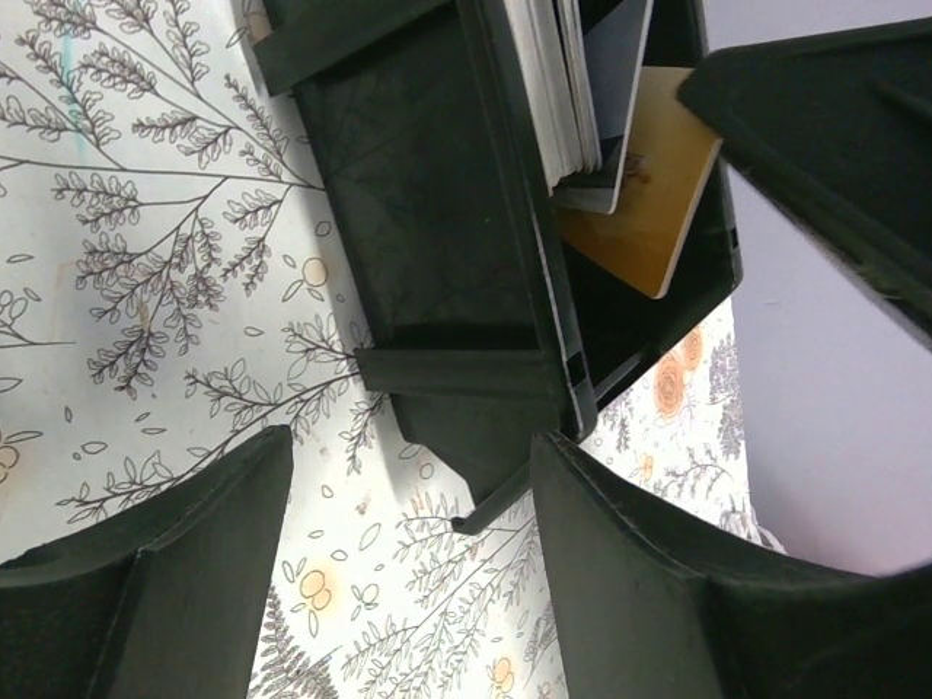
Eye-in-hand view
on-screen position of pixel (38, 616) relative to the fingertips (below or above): below
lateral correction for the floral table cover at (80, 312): left
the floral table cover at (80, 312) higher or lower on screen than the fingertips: higher
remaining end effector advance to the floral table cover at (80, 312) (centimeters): 1.8
